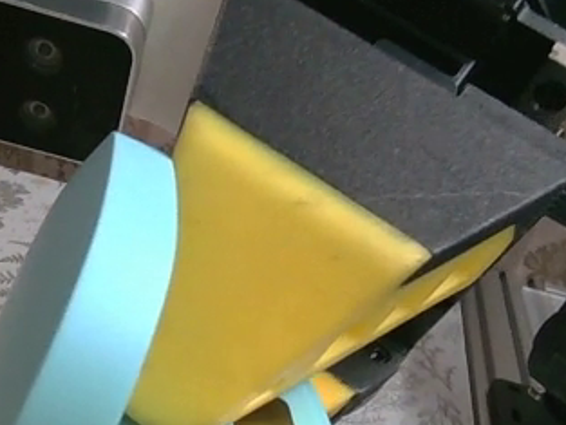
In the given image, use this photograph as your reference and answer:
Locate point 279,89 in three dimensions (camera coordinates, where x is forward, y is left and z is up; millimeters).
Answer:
(96, 1, 16)

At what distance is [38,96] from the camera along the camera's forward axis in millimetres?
163

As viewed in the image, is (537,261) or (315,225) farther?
(537,261)

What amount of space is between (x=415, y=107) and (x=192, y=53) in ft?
0.255

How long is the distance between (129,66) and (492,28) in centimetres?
7.4

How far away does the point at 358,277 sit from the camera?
0.084 m

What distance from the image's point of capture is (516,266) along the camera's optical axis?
792 mm

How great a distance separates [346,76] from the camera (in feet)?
0.335

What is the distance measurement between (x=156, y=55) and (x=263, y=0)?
6.5cm

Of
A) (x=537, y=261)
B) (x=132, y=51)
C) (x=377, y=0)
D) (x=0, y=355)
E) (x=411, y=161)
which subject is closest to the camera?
(x=0, y=355)

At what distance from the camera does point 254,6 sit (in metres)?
0.106

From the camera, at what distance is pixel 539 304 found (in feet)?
2.466

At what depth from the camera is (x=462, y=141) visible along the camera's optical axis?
0.101 m

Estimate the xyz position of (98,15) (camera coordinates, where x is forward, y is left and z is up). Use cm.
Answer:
(15.1, 4.0, 4.2)

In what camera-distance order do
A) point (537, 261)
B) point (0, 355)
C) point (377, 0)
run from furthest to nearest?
point (537, 261) → point (377, 0) → point (0, 355)

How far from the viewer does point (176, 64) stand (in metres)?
0.168

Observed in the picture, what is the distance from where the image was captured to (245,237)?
8.5 centimetres

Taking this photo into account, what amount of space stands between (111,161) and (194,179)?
0.65 inches

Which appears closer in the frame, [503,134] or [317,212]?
[317,212]

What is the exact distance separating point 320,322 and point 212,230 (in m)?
0.017

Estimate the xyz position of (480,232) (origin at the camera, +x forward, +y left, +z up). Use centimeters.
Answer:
(9.3, -2.4, -0.3)

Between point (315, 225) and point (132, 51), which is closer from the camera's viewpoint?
point (315, 225)
